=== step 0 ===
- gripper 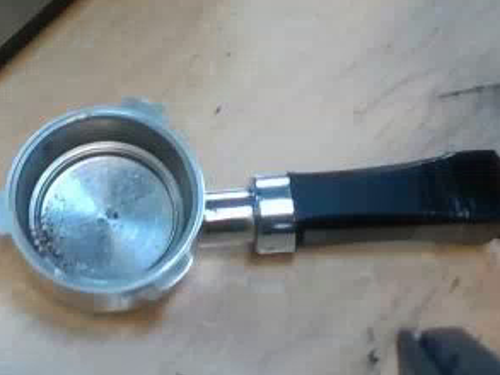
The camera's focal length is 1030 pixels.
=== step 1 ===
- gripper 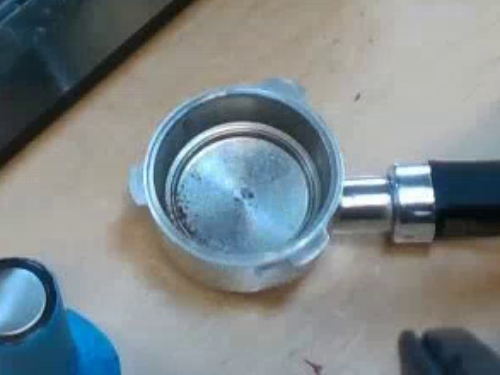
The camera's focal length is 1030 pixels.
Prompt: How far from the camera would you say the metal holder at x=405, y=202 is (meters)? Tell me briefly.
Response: Maybe 0.329 meters.

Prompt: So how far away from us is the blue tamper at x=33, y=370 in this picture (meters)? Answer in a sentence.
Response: The blue tamper at x=33, y=370 sits about 0.262 meters away.

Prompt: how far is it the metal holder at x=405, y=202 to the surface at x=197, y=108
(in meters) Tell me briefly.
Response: Straight line: 0.072 meters.

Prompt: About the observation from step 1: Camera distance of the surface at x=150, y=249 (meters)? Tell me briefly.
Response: About 0.340 meters from the camera.

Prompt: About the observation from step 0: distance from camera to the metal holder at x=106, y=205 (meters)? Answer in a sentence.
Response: I'd estimate 0.329 meters.

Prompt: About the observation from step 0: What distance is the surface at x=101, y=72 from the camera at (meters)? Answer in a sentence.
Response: I'd say 0.381 meters.

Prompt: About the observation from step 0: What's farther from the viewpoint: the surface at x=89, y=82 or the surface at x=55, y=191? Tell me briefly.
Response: Looks like the surface at x=89, y=82.

